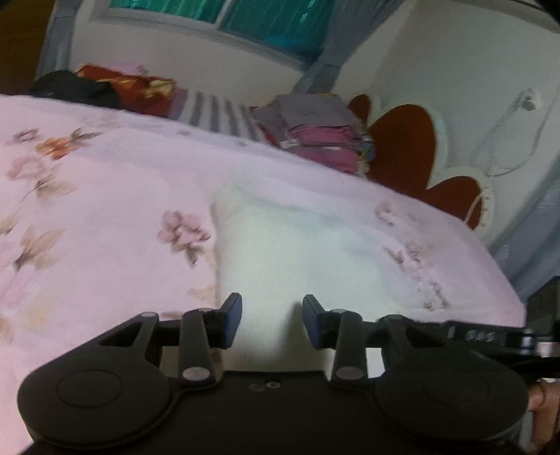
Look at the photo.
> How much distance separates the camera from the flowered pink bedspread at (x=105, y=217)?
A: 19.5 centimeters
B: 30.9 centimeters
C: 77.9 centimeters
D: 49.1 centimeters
A
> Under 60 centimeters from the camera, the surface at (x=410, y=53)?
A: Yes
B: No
B
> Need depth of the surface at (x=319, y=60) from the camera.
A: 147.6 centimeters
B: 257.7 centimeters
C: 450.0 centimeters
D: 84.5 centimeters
A
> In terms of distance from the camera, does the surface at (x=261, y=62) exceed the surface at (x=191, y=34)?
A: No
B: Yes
B
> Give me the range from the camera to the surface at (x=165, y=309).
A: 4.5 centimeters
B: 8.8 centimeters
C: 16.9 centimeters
C
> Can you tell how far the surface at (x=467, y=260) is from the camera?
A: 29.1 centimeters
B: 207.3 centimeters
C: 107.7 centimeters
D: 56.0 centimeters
D
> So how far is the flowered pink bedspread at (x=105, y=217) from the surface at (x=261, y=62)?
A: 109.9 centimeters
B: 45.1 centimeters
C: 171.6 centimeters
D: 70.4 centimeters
C
